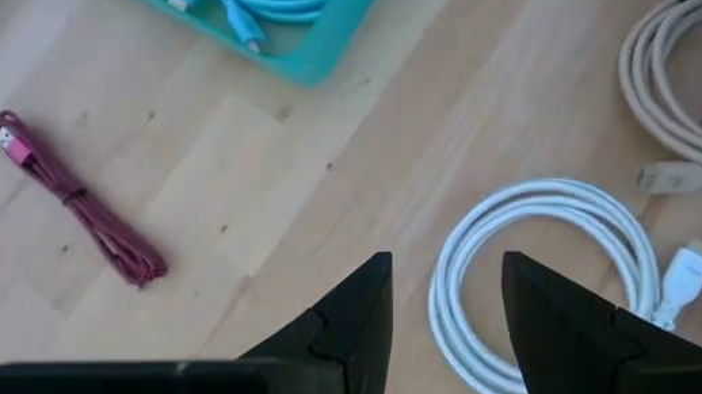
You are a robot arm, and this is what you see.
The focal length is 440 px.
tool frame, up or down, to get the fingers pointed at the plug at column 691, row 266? down
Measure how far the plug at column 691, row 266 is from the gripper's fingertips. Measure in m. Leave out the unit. 0.220
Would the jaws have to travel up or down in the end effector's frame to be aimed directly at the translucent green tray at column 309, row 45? up
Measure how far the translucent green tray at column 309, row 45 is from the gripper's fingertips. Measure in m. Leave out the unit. 0.211
